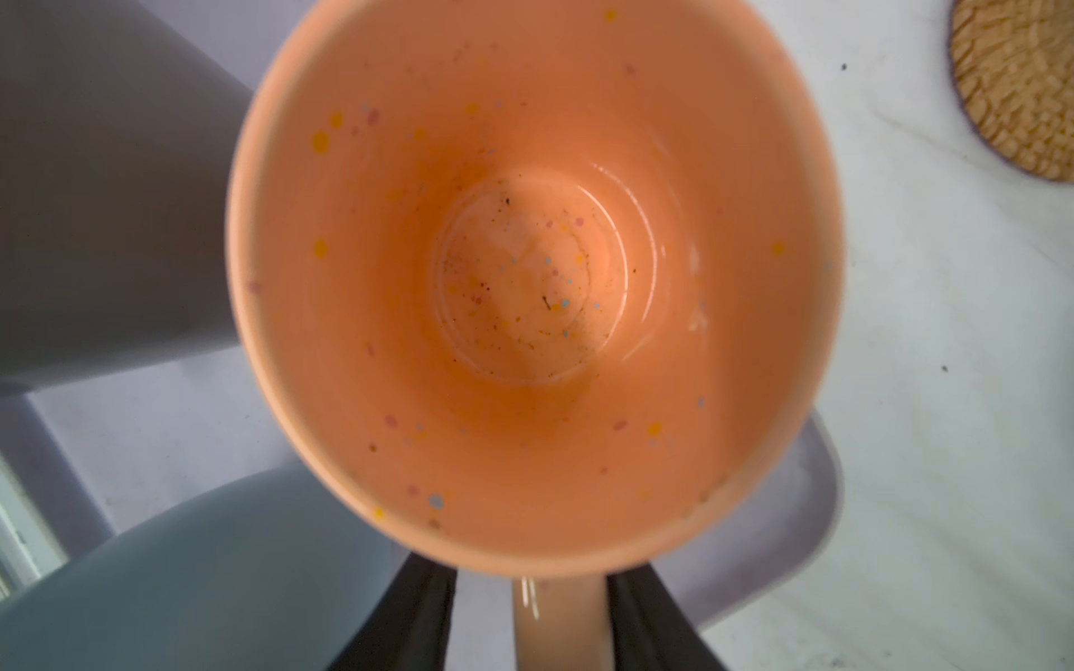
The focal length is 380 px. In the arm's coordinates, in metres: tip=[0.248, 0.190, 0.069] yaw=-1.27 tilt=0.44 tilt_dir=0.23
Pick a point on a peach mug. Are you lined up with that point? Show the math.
Peach mug: pixel (535, 229)
Going straight down, the gripper lands at: (526, 535)
Error right in the image ≈ 0.003 m
Error up in the image ≈ 0.078 m
Image right, in the arm's axes = (cos(yaw), sin(yaw)) = (cos(-1.27), sin(-1.27)) = (0.296, -0.955)
Image up, in the arm's axes = (-sin(yaw), cos(yaw)) = (0.955, 0.296)
Move = error right × image right + error up × image up = 0.003 × (0.296, -0.955) + 0.078 × (0.955, 0.296) = (0.075, 0.020) m
Goal = tip + move = (0.248, 0.190) + (0.075, 0.020) = (0.323, 0.210) m
Distance to move = √(0.075² + 0.020²) = 0.078 m
Lined up (within 0.02 m)? 0.078 ≥ 0.02, so no
